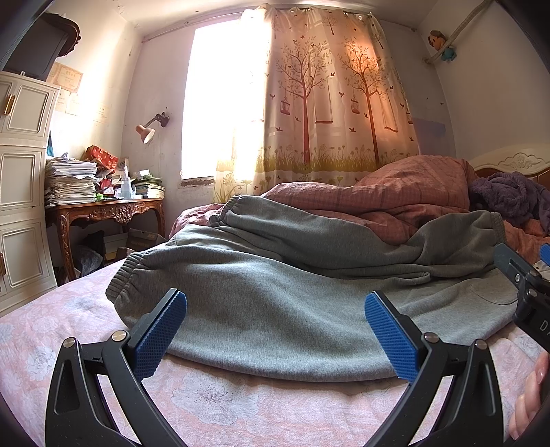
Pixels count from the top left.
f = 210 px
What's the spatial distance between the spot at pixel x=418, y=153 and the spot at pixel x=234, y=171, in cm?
135.7 cm
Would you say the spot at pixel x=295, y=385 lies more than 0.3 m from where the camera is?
no
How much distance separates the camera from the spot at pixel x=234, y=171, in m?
1.317 m
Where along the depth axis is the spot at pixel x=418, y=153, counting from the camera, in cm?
124.2 cm
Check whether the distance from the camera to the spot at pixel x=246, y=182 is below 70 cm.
no
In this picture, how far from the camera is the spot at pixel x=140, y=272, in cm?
26.1 cm
